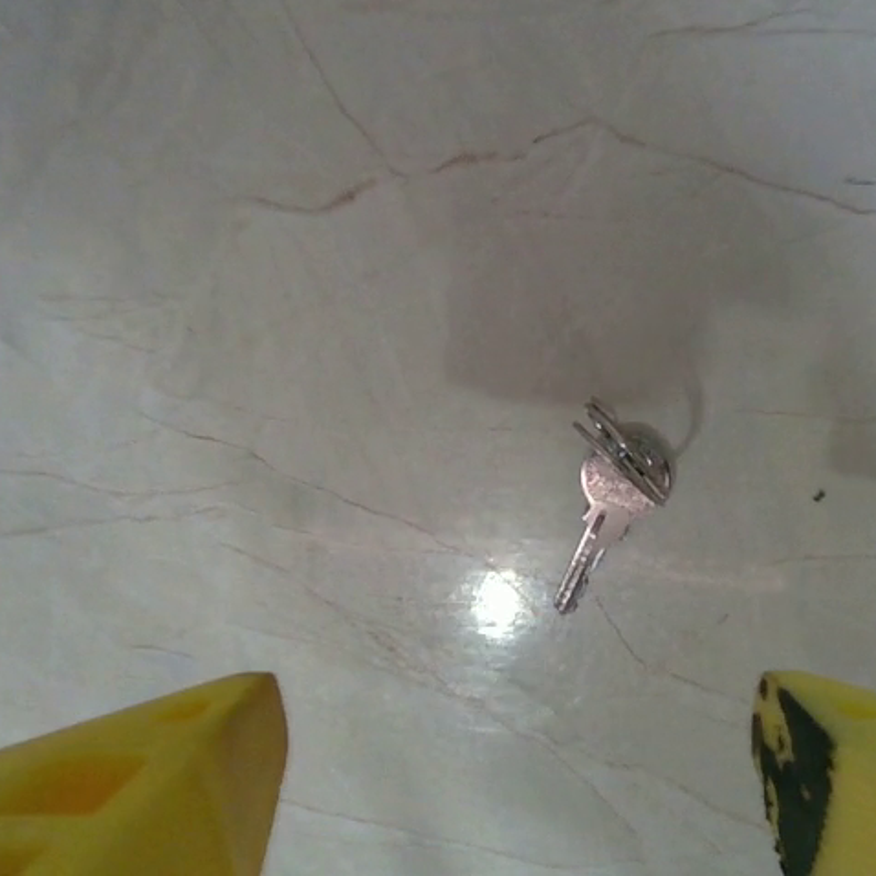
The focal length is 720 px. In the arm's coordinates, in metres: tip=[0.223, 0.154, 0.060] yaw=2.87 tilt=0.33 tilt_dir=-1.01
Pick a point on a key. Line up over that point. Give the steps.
Key: pixel (613, 488)
Going straight down, the gripper lands at: (577, 561)
Error right in the image ≈ 0.006 m
Error up in the image ≈ 0.015 m
Image right, in the arm's axes = (cos(yaw), sin(yaw)) = (cos(2.87), sin(2.87)) = (-0.963, 0.268)
Image up, in the arm's axes = (-sin(yaw), cos(yaw)) = (-0.268, -0.963)
Move = error right × image right + error up × image up = 0.006 × (-0.963, 0.268) + 0.015 × (-0.268, -0.963) = (-0.010, -0.013) m
Goal = tip + move = (0.223, 0.154) + (-0.010, -0.013) = (0.213, 0.141) m
Length of the move = √((-0.010)² + (-0.013)²) = 0.016 m
Lined up before moving (within 0.02 m)? 0.016 < 0.02, so yes
